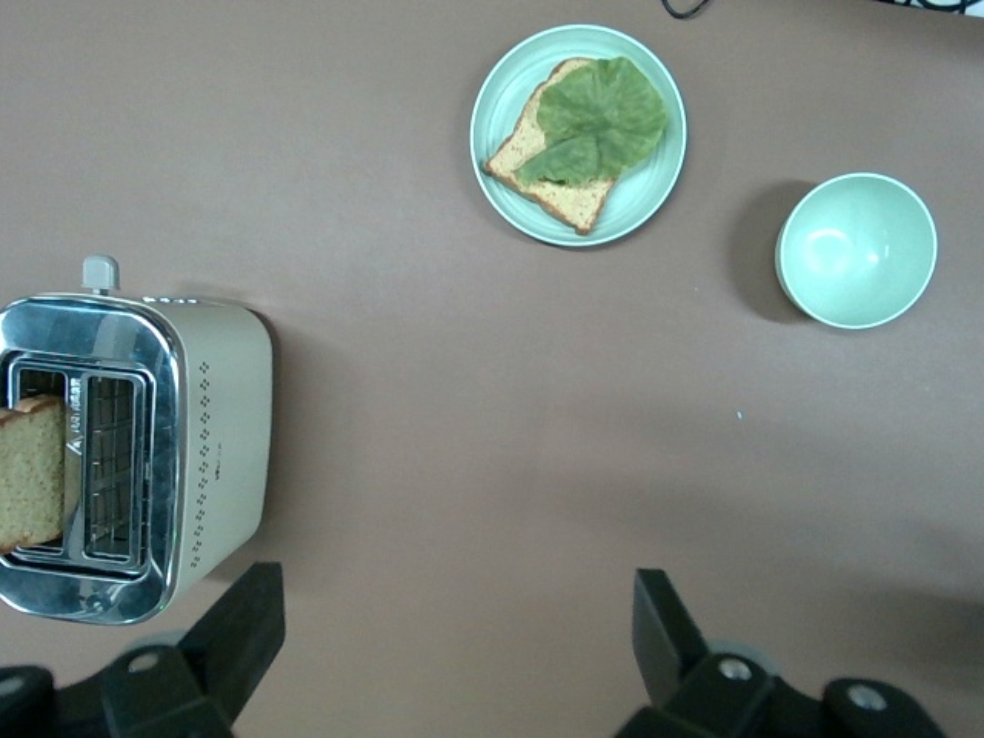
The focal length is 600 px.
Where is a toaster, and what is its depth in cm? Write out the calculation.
Location: (162, 380)
Endpoints: (136, 300), (136, 621)
Span in the image = 621 - 300 = 321 px
Physical span ≈ 24.5 cm
Depth = focal length · physical span / span in the image = 600 · 24.5 / 321 = 45.8 cm
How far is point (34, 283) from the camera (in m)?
0.610
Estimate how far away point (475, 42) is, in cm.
56.9
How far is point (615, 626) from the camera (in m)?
0.620
